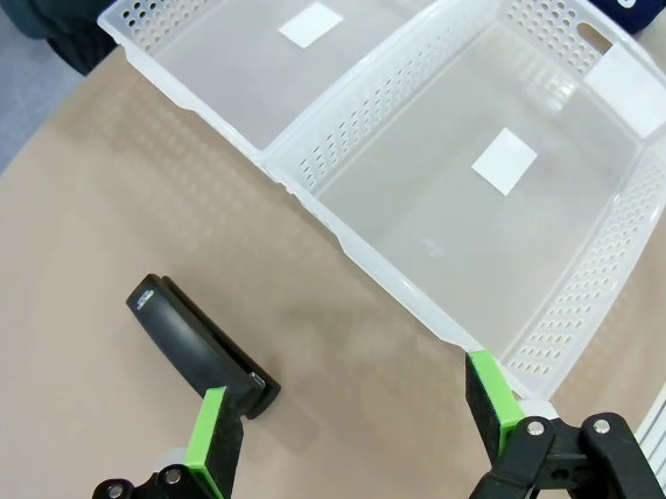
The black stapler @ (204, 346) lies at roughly 0.246 metres from the camera.
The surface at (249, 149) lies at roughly 0.245 metres from the camera.
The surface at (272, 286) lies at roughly 0.299 metres from the camera.
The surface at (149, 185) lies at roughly 0.320 metres from the camera.
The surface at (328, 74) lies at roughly 0.333 metres from the camera.
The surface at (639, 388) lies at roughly 0.271 metres from the camera.
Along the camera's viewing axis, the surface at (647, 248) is 0.297 metres out.
